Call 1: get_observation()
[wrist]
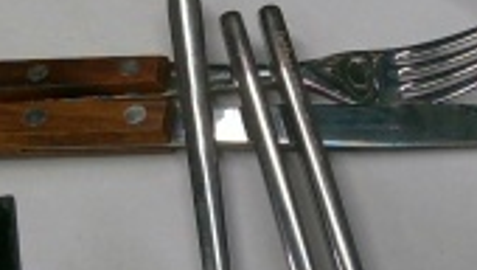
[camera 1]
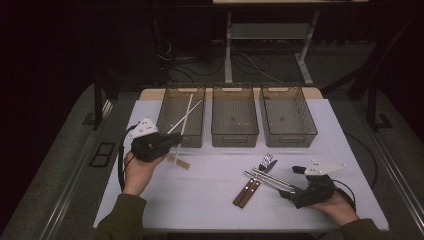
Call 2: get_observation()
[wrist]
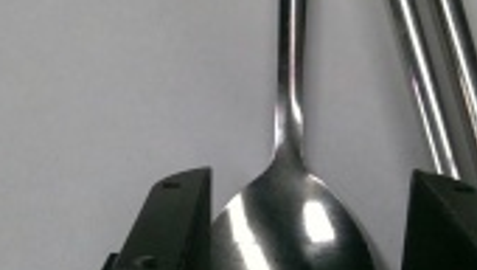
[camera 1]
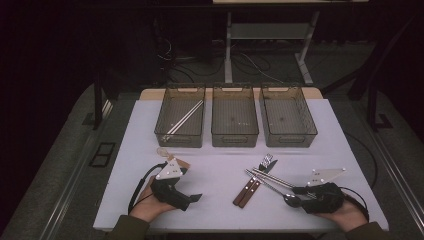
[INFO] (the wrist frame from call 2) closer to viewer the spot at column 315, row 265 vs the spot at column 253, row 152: spot at column 315, row 265
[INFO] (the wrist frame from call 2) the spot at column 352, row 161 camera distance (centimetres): 12.4
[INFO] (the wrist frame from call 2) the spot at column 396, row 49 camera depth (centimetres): 13.5
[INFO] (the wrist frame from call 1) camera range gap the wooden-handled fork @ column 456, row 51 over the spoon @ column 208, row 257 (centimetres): 3.0
